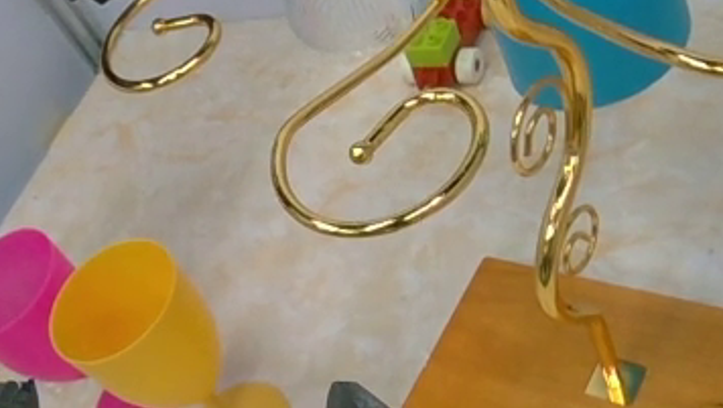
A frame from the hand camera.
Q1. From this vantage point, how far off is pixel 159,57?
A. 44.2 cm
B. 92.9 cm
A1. B. 92.9 cm

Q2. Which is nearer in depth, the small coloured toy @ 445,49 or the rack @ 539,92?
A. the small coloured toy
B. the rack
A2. B. the rack

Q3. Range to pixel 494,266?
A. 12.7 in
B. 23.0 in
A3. B. 23.0 in

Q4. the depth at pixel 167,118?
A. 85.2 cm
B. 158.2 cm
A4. A. 85.2 cm

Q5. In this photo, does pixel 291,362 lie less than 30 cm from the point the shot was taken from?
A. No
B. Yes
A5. A. No

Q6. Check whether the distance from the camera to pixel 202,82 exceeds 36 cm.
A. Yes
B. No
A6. A. Yes

